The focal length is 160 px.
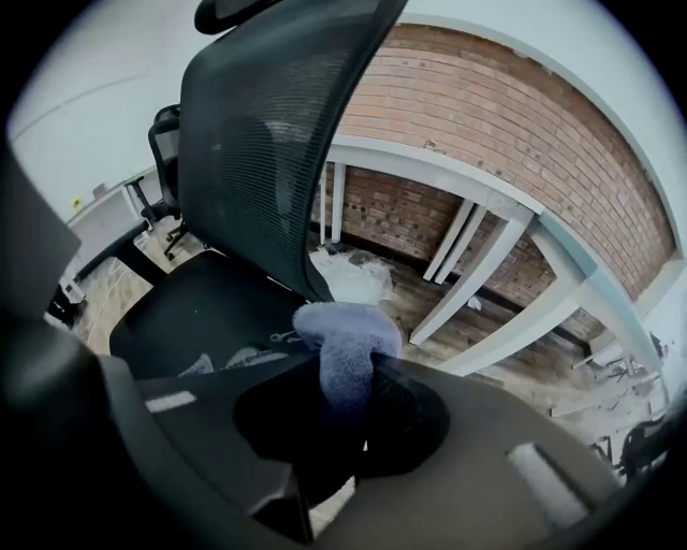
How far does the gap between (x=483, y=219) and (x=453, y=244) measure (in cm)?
23.8

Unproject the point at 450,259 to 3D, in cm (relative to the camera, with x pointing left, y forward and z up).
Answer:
(-66.2, 94.6, 10.9)

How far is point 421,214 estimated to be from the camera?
35.95 inches

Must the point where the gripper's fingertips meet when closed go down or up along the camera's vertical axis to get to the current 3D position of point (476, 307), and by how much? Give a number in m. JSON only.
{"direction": "down", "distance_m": 0.171}

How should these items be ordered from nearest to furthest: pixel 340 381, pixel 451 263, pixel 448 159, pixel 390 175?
pixel 340 381, pixel 448 159, pixel 390 175, pixel 451 263

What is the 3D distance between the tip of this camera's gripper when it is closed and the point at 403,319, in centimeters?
81.9

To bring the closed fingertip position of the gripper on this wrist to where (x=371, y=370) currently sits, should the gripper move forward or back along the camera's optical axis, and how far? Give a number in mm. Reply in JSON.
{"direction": "back", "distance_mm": 25}

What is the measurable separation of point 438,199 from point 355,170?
513 millimetres

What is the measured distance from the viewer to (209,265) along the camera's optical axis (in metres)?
0.306

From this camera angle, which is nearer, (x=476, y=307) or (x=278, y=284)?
(x=278, y=284)

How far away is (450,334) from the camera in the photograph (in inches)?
32.63

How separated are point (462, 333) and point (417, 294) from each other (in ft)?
1.237

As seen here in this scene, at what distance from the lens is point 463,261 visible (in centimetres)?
101.2

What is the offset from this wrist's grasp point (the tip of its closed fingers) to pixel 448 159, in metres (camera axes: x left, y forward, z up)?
(-0.212, 0.151, 0.292)

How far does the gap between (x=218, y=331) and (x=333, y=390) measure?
27.6cm

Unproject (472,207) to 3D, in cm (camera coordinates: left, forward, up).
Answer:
(-68.4, 72.1, 37.5)

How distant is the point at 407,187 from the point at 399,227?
0.889 ft

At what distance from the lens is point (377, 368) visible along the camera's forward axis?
0.263ft

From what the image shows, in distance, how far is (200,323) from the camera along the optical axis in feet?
0.769

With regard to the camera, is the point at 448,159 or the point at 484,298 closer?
the point at 448,159

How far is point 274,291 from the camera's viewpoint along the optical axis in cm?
30.3

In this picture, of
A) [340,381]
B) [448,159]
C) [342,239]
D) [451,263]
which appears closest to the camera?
[340,381]

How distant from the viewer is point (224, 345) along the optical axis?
22.4cm

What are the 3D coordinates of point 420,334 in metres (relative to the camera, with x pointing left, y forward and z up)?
(-0.337, 0.698, -0.273)

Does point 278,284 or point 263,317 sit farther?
point 278,284

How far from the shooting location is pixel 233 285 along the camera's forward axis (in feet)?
0.960

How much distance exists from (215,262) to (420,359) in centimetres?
90.8
